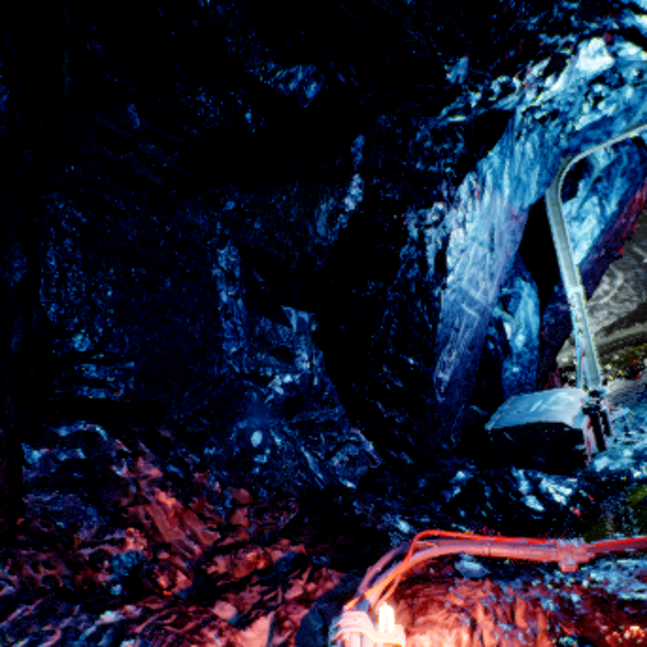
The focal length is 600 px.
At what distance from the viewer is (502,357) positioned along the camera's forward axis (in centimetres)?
822

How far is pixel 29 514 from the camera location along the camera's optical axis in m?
3.48

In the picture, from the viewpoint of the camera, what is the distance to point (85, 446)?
3847 mm

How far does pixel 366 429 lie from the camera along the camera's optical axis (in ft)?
22.1

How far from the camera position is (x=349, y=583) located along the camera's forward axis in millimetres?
3687

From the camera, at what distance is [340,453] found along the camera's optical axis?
6.35 m

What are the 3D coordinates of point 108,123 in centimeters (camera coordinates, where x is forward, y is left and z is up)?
(442, 138, 125)

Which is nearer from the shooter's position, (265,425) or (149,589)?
(149,589)

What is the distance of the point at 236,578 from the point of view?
12.3 ft

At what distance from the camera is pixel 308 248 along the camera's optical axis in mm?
5365

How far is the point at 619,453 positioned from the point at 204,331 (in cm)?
487

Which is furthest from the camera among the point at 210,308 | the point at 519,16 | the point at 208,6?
the point at 210,308

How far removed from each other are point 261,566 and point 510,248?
5.83 m

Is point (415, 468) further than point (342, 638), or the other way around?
point (415, 468)

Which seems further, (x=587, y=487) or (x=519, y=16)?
(x=587, y=487)

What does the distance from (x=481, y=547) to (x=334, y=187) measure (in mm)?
3173

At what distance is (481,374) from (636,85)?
12.8 feet

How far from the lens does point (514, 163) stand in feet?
23.8

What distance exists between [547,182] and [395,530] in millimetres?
5478

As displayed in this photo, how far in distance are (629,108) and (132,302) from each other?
6585 mm

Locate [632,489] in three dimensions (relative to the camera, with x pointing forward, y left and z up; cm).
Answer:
(555, -309, -165)

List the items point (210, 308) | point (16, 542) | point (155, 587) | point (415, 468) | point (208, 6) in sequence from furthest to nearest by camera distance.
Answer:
point (415, 468) → point (210, 308) → point (208, 6) → point (155, 587) → point (16, 542)

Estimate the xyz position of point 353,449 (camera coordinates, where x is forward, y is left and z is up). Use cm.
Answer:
(647, -35, -141)
